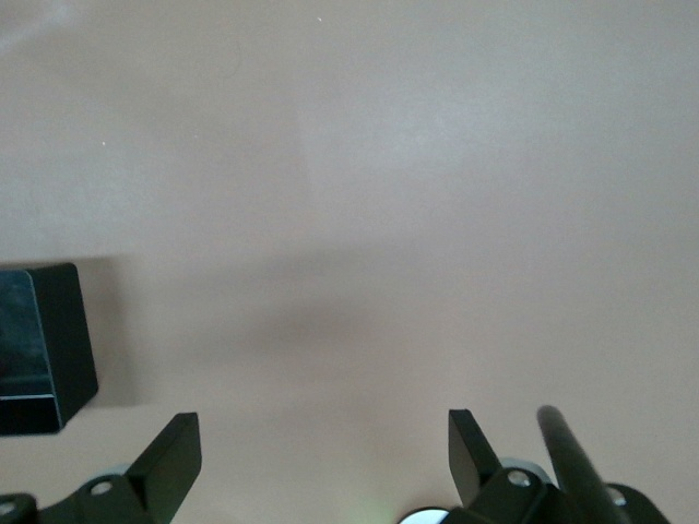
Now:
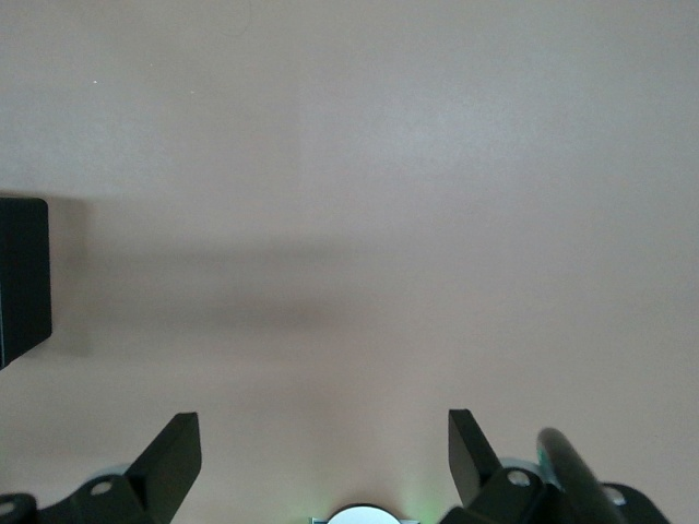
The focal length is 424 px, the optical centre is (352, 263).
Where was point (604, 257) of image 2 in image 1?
[623, 226]
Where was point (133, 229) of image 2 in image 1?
[161, 277]
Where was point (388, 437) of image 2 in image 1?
[439, 437]
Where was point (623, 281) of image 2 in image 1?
[645, 246]
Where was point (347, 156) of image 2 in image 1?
[355, 172]
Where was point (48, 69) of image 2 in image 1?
[58, 139]
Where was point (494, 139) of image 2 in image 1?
[494, 130]
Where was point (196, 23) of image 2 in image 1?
[189, 71]
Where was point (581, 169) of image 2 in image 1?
[585, 145]
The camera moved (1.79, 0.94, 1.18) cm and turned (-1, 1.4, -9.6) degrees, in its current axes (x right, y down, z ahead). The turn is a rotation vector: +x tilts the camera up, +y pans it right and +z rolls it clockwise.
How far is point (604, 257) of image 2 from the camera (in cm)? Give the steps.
Same point in image 1: (623, 226)
Lens distortion: small
Without the rotation = (623, 226) rotated by (1, -1.4, 9.6) degrees = (612, 263)
Parallax in x = 612 - 604 = 8 px, too small to triangulate
Estimated depth ~ 60.3 cm
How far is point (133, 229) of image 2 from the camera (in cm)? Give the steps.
Same point in image 1: (161, 277)
Lens distortion: small
Without the rotation = (161, 277) rotated by (1, -1.4, 9.6) degrees = (149, 236)
Parallax in x = 149 - 133 = 16 px
Pixels from centre = 149 - 352 = -203 px
Depth = (focal length * move right - pixels from centre * move ahead) / parallax = (424 * 1.79 - (-203) * 1.18) / 16 = (758.96 - (-239.54)) / 16 = 998.5 / 16 = 62.4 cm
